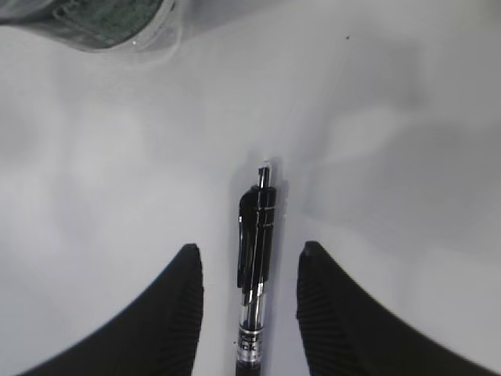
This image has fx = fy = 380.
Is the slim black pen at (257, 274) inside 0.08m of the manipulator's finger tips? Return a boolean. true
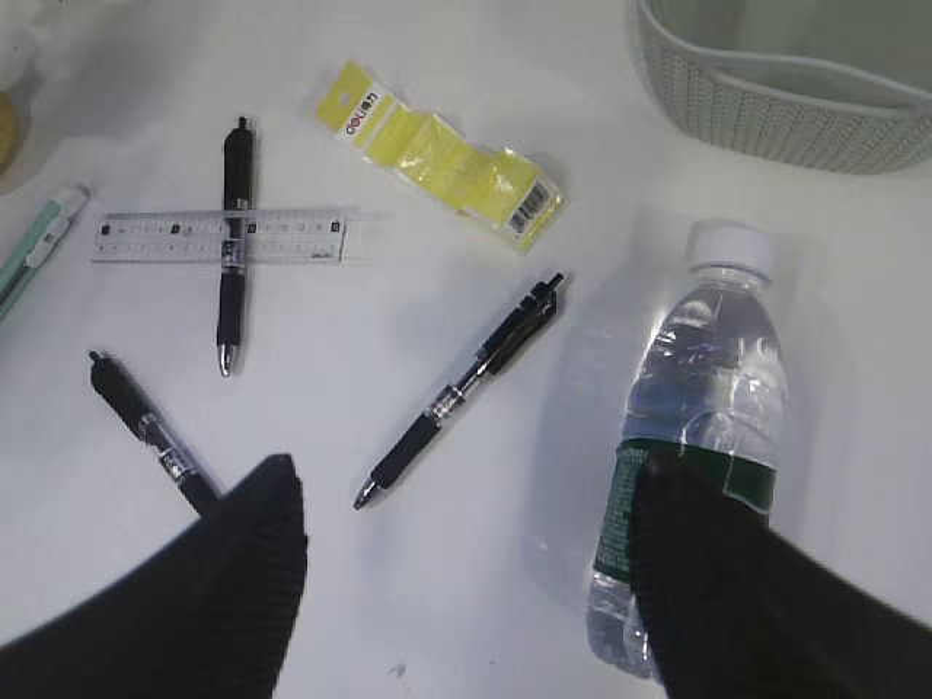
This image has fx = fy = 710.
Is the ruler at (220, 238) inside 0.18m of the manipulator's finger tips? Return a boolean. false
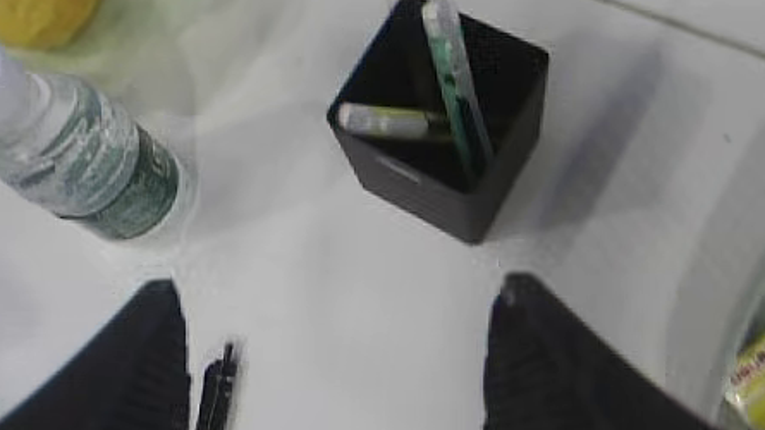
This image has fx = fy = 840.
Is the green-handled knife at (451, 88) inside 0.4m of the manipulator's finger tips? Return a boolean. true
